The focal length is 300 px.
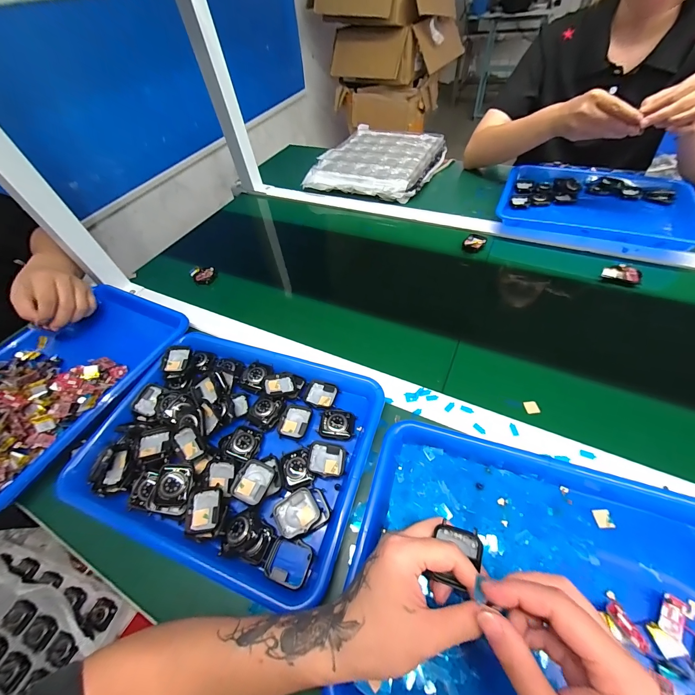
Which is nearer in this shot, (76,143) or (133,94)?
(76,143)

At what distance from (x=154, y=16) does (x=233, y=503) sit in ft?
4.715

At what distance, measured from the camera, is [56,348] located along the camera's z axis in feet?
1.635

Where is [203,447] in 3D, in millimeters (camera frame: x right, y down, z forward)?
(-175, 121, 365)

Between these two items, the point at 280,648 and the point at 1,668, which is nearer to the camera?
the point at 280,648

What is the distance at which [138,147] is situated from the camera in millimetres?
1071

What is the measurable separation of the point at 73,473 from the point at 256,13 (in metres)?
1.804

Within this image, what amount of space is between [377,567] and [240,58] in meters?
1.850

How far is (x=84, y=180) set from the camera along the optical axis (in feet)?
3.065

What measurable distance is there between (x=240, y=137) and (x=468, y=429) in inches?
31.23

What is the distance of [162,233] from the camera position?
1.200 m

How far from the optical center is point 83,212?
1003 mm

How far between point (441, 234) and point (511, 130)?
284 millimetres

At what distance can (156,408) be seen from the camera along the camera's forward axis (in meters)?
0.397

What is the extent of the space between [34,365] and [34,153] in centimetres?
62.0

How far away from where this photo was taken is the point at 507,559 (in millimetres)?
286

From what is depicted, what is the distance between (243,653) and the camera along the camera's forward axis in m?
0.217

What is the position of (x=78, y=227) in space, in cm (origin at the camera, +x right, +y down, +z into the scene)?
(-43.5, -19.5, 48.6)

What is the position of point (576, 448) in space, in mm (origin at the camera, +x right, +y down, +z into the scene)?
(263, 116, 345)

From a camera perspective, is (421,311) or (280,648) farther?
(421,311)

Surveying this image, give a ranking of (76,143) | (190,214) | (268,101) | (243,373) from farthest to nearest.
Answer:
(268,101)
(190,214)
(76,143)
(243,373)

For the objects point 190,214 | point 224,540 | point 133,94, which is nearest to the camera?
point 224,540

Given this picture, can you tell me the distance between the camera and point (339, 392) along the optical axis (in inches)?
16.01
